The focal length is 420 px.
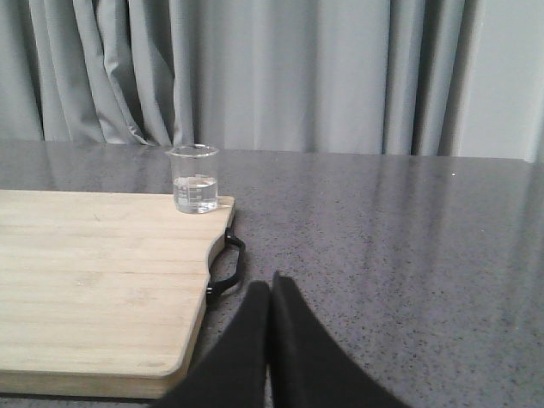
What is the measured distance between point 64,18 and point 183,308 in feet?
2.162

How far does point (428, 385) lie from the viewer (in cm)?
23.4

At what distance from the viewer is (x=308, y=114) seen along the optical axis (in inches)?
29.67

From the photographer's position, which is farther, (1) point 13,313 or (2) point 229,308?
(2) point 229,308

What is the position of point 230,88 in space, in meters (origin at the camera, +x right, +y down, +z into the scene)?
(-0.075, -0.211, 0.762)

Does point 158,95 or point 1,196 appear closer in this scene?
point 1,196

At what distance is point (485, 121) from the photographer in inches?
28.16

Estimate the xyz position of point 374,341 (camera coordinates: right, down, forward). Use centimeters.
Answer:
(6.4, 8.7, 26.8)

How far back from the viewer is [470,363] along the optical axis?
0.251 meters

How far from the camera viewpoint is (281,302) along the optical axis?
99mm

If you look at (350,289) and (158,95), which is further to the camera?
(158,95)

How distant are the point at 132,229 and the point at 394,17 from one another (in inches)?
21.66

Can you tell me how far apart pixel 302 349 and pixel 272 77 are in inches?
27.08

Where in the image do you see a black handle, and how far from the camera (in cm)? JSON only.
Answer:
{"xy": [227, 265], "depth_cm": 35.8}

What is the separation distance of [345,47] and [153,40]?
0.323 metres

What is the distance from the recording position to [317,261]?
366 mm

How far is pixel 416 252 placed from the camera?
385 millimetres

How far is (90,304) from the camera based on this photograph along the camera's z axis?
0.878 ft
